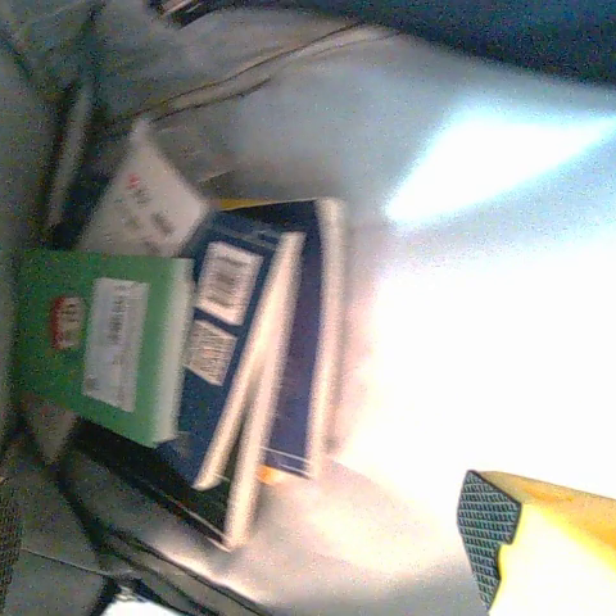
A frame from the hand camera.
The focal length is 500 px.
Query: How far must I push the gripper forward so the fingertips line up with the small green booklet at (95,339) (centimetres)?
Result: Approximately 17.4 centimetres
Query: how far ahead along the gripper direction is the larger dark navy book at (262,348)
[centimetres]
Result: Approximately 12.7 centimetres
Query: Camera view: the larger dark navy book at (262,348) left or right of the gripper?
Result: Right
Query: Looking at the image, does the small green booklet at (95,339) sit to the right of the end effector? Write 1 for yes and 0 for no.
Result: 0
